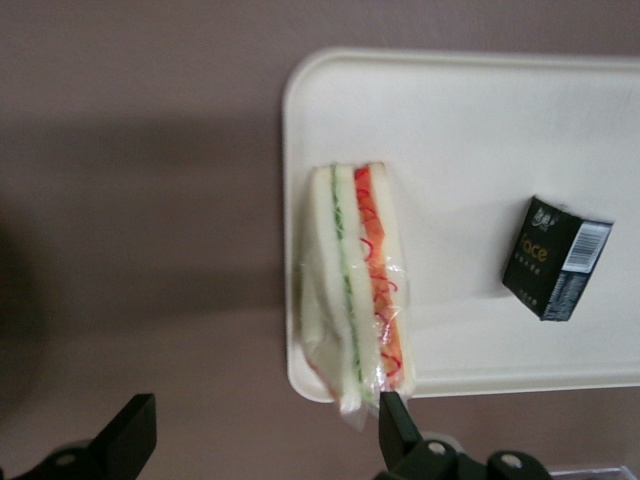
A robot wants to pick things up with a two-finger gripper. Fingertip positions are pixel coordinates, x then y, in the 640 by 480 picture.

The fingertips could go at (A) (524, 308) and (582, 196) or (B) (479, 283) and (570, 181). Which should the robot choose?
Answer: A

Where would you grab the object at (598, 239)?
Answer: [[524, 308], [570, 194]]

